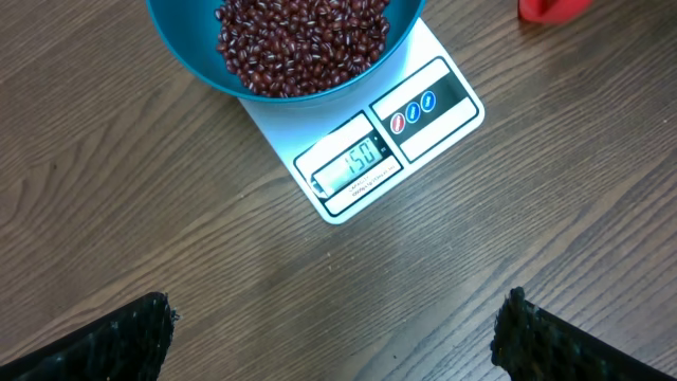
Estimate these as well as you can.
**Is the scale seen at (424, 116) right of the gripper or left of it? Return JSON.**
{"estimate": "right"}

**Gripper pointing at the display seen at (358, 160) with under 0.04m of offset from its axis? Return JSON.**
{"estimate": true}

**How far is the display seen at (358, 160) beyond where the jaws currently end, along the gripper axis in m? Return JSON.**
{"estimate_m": 0.180}

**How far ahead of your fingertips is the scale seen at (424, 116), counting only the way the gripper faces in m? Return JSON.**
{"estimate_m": 0.194}

